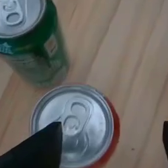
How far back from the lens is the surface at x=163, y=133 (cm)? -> 10.6 cm from the camera.
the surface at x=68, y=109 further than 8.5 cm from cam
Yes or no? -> yes
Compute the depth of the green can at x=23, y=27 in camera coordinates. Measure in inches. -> 6.3 in, roughly.
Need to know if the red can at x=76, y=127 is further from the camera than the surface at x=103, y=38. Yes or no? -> no
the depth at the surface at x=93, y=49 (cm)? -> About 28.5 cm from the camera.
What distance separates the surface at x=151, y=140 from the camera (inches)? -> That's 9.7 in.
